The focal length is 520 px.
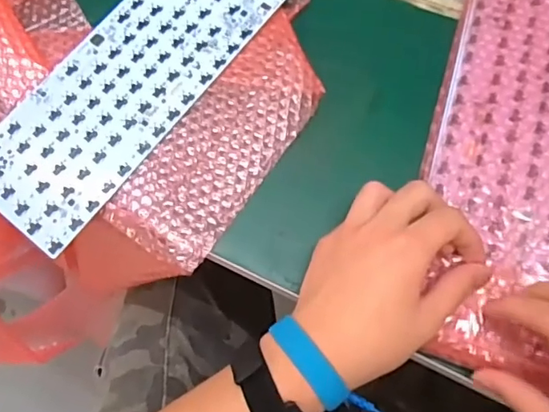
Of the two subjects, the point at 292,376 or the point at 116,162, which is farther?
the point at 116,162

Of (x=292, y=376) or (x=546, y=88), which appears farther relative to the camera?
(x=546, y=88)

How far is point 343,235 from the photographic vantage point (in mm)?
369

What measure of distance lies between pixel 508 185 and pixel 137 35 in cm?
32.6

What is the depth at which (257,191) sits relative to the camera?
1.391 feet

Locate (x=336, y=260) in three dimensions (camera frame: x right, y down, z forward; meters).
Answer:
(0.039, 0.035, 0.359)

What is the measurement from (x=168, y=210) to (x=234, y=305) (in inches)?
7.01

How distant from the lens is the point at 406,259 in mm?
345

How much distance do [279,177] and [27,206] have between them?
0.204 meters

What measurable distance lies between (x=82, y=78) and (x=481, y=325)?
36.2cm

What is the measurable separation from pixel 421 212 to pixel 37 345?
2.091 ft

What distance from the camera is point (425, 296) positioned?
35.8cm

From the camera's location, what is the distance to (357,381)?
345 mm

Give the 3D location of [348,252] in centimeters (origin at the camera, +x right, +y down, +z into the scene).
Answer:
(4.7, 2.9, 35.7)

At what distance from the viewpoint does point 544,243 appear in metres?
0.400

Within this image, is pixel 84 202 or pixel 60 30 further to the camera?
pixel 60 30

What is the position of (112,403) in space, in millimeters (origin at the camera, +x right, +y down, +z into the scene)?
(-156, 187, 500)

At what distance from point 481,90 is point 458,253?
141 millimetres

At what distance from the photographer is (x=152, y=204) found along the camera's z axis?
408 mm

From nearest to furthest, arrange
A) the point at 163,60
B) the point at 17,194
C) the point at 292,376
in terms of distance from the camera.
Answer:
the point at 292,376 → the point at 17,194 → the point at 163,60

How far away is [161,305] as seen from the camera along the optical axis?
53.5 cm

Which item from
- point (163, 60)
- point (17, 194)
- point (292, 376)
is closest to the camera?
point (292, 376)

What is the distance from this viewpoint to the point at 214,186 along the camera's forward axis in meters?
0.419
